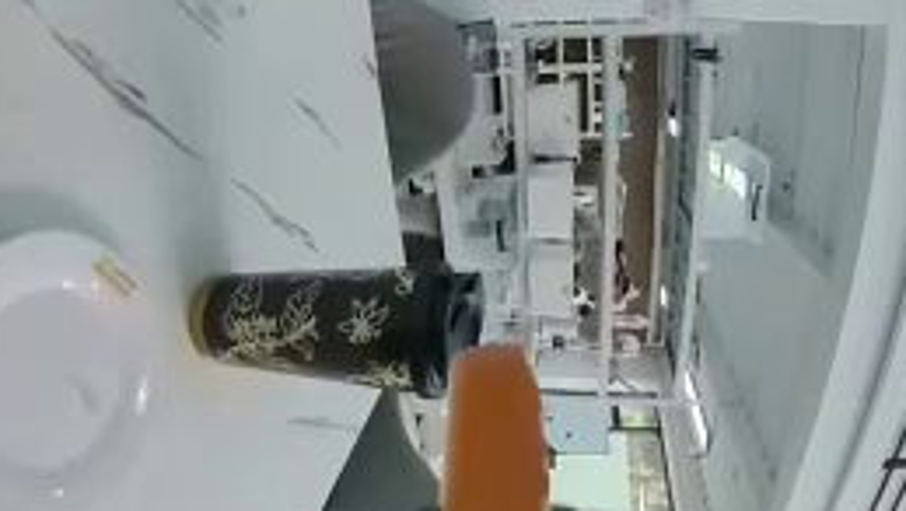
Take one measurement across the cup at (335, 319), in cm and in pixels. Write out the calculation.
Physical size ~ 6.8 cm
Edges: (335, 271), (335, 379)
Size in the image = 379 - 271 = 108 px
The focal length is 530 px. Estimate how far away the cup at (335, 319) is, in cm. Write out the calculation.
Distance from the camera = focal length * physical size / size in the image = 530 * 6.8 / 108 = 33.4 cm
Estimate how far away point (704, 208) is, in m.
2.407
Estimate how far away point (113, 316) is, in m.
0.268
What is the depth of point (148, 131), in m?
0.297
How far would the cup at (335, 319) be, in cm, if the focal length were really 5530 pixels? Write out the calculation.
Distance from the camera = focal length * physical size / size in the image = 5530 * 6.8 / 108 = 348.2 cm
